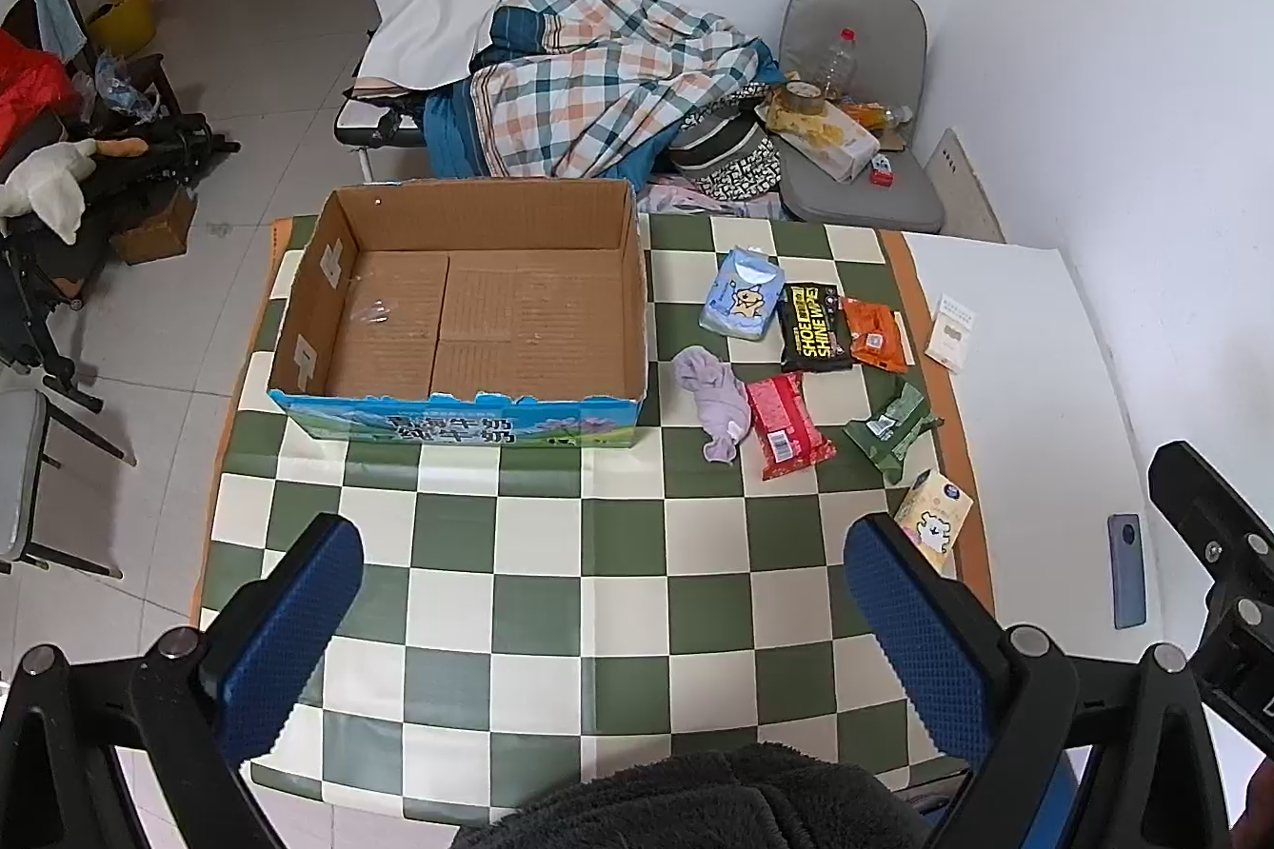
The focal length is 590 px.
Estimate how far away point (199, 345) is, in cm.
141.5
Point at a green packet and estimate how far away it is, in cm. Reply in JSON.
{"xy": [885, 439], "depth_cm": 55.1}
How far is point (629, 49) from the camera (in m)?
1.154
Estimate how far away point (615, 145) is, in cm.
115.0
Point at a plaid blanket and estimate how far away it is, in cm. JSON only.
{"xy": [585, 69], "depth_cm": 112.6}
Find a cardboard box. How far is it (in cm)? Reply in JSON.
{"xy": [161, 232], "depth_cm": 150.1}
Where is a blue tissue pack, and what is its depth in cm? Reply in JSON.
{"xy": [748, 285], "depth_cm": 64.5}
